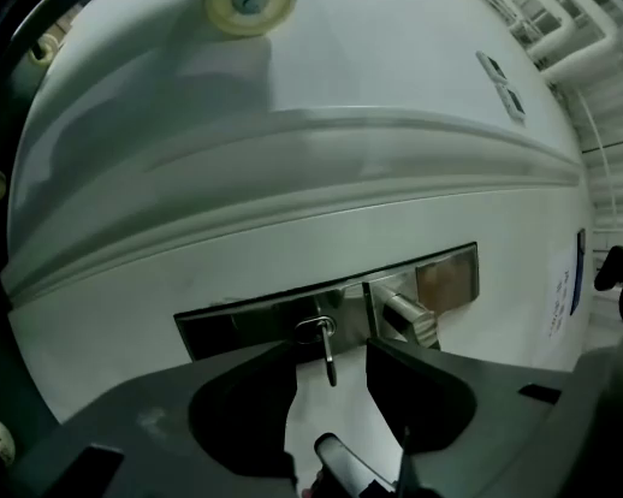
As the crow flies, the surface at <291, 238> to the lever handle @ <407, 312> is ten centimetres.
The camera is separated from the lever handle @ <407, 312> by eleven centimetres.
Between the surface at <194, 290> and the surface at <497, 261>, the distance is thirty-five centimetres.
The picture puts the surface at <497, 261> at a depth of seventeen centimetres.
